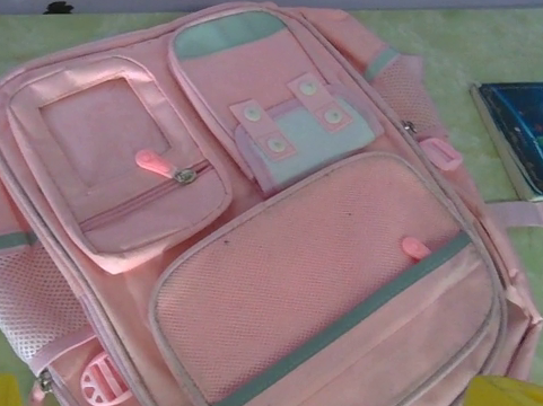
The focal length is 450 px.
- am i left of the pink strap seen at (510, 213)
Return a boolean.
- true
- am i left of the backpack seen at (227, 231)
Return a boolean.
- false
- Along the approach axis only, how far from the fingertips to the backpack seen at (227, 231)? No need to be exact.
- 19 cm
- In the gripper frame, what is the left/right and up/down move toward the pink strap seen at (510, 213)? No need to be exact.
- 26 cm to the right / 12 cm down
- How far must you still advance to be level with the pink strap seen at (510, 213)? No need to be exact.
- 31 cm
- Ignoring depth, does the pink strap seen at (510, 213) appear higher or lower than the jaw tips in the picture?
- higher
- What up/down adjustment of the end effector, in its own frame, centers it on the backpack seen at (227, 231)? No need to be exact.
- 7 cm down
